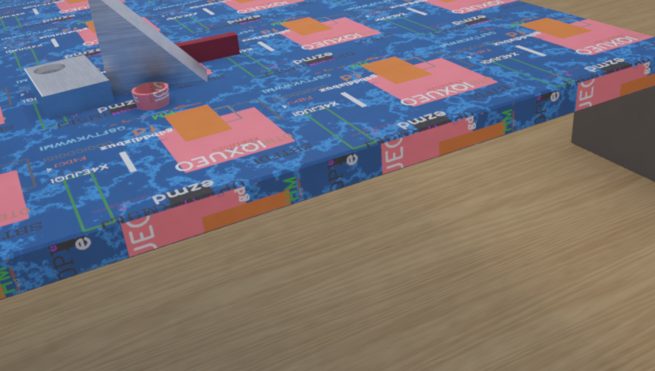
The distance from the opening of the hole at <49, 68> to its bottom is 0.2 in.
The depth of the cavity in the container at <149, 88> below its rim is 0.5 in.
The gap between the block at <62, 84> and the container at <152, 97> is 1.0 in.
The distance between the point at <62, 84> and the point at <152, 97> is 3.6 in.
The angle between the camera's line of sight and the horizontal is 29°.
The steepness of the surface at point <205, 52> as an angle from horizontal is 90°.
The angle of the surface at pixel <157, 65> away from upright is 0°.
